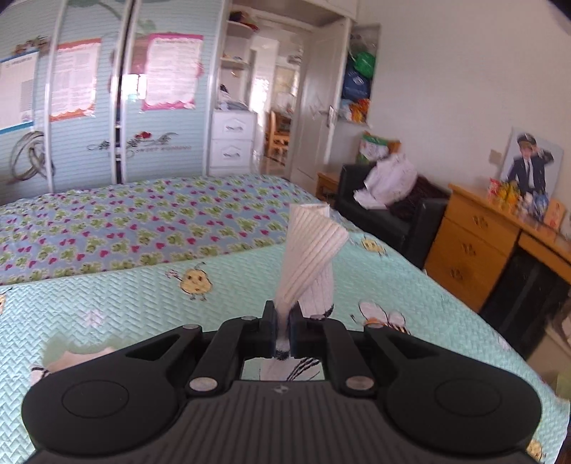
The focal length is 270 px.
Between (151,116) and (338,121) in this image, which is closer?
(151,116)

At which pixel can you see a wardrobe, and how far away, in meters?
(107, 89), 1.415 meters

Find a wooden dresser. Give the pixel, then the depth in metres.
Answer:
(475,246), 1.028 metres

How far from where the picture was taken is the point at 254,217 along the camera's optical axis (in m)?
0.95

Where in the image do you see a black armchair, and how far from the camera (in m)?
(385, 214), 1.464 m

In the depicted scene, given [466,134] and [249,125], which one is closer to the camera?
[466,134]

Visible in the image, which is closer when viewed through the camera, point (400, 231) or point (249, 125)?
point (400, 231)

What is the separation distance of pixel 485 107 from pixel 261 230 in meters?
1.66

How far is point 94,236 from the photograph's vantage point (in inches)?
27.52

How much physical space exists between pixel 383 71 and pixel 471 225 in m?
1.65

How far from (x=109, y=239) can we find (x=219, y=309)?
0.47 metres

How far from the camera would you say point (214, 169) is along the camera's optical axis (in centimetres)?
212.0

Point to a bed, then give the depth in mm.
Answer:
(143, 307), 499 mm

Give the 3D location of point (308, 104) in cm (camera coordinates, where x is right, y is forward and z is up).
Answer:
(29.8, 257.5, 147.4)

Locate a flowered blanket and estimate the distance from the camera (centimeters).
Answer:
[125,221], 80.6 centimeters

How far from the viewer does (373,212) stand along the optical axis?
1486 mm

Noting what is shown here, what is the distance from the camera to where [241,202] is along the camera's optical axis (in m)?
1.06

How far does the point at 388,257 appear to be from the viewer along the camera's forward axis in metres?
0.80

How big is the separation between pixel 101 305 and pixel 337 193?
4.940 ft

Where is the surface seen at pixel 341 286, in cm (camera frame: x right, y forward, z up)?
(15.1, 64.9, -11.1)

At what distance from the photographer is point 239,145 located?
7.013ft

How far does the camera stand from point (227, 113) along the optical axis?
194.8 cm
